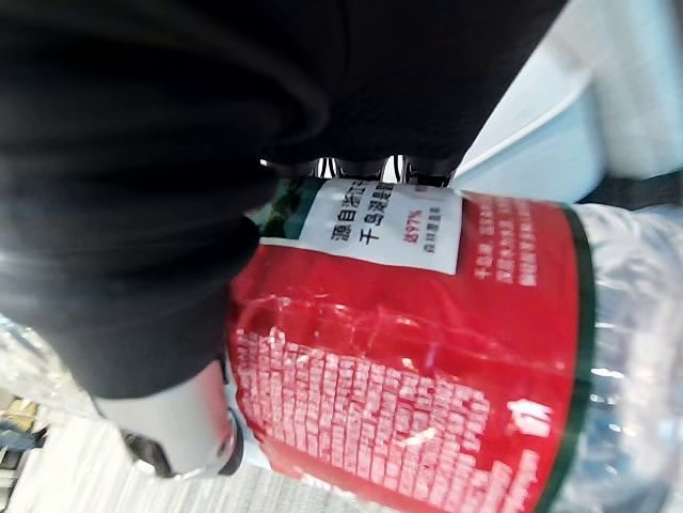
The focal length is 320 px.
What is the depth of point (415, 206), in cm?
8.1
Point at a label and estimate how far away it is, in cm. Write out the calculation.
Position in the image: (421, 390)
Edges: (229, 353), (589, 353)
Size in pixels = 589 - 229 = 360 px
Real size ≈ 7.9 cm
Depth = focal length × real size / size in pixels = 320 × 7.9 / 360 = 7.0 cm
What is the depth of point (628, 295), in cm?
6.7
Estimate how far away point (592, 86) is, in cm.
22.9
